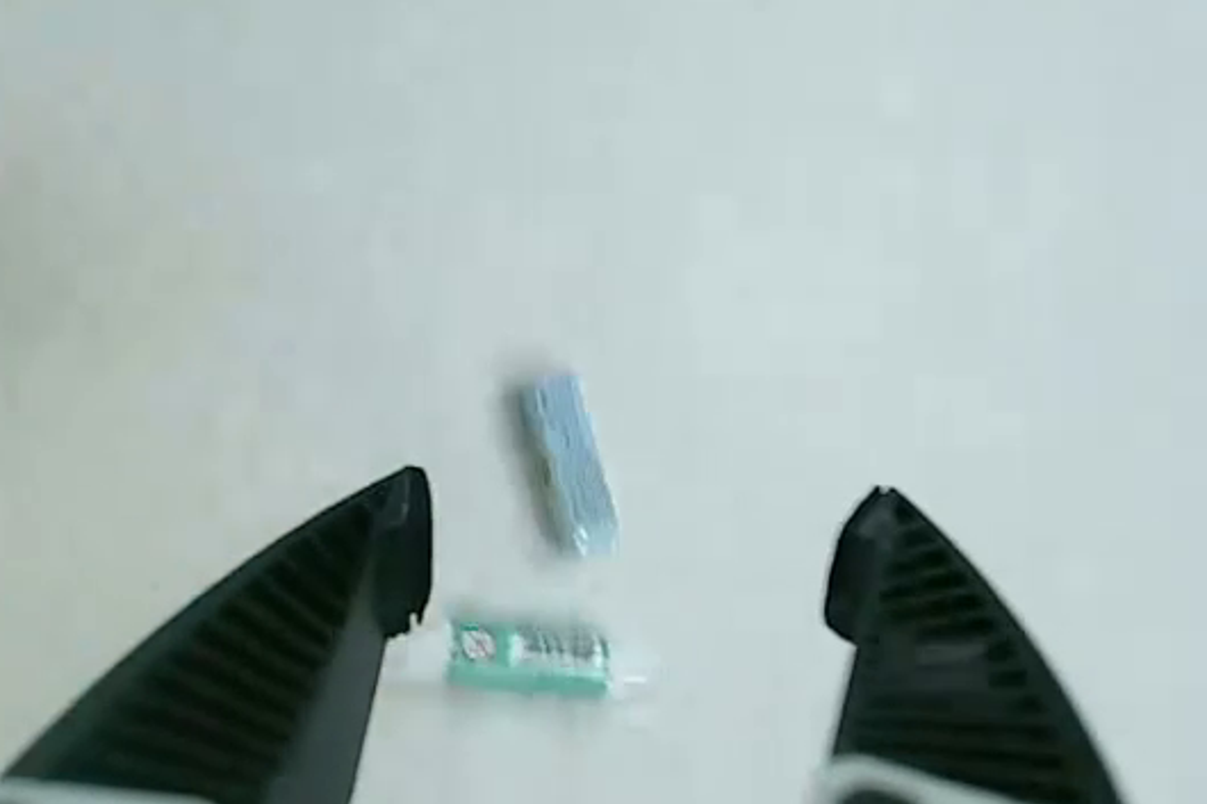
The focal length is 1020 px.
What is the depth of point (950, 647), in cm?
9.9
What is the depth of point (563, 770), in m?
0.33
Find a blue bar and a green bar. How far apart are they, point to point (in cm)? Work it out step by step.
Blue bar: at (565, 458), depth ≈ 34.2 cm
Green bar: at (531, 652), depth ≈ 32.7 cm
Difference across the image ≈ 6.1 cm
Depth difference = 34.2 - 32.7 = 1.5 cm
Straight-line distance = √(difference across the image² + depth difference²) = √(6.1² + 1.5²) = 6.3 cm
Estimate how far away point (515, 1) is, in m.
0.37
